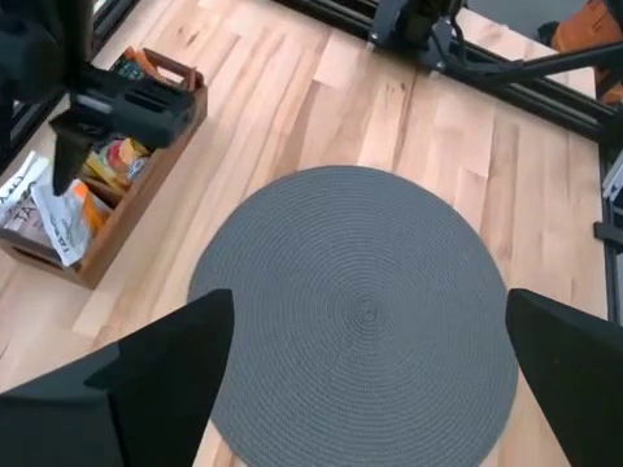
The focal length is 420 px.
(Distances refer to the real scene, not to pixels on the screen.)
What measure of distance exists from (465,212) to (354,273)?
0.185 m

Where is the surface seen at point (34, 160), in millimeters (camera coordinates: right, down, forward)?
(-237, -63, 372)

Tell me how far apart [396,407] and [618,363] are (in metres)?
0.388

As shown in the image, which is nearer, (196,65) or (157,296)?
(157,296)

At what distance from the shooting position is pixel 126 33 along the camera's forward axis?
0.539m

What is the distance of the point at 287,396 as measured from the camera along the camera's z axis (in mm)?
403

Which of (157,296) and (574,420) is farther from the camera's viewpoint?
(157,296)

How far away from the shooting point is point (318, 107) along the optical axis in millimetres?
562

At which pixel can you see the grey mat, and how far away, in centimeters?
(358, 311), 45.4 centimeters

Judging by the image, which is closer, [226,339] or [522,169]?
[226,339]

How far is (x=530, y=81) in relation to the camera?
65.7 centimetres

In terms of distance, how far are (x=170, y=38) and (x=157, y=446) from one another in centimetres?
58.2

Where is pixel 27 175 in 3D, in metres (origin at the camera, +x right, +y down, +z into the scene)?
(-0.239, -0.049, 0.367)

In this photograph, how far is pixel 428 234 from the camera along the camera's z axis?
0.515 meters

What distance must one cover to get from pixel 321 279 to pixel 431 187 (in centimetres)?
20.6

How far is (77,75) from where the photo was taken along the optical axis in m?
0.251

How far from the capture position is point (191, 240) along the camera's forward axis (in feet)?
1.470

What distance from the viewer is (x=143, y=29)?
1.801 ft
